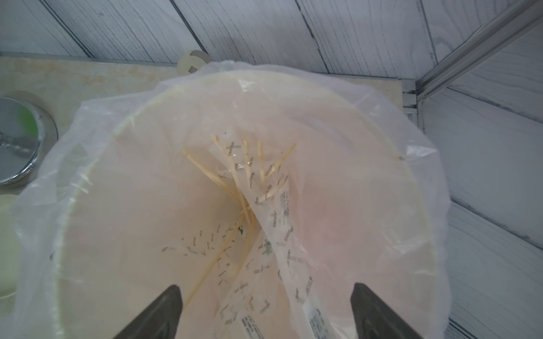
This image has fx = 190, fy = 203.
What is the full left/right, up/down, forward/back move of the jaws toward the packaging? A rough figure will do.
left: 0.09 m, up: 0.01 m and forward: 0.04 m
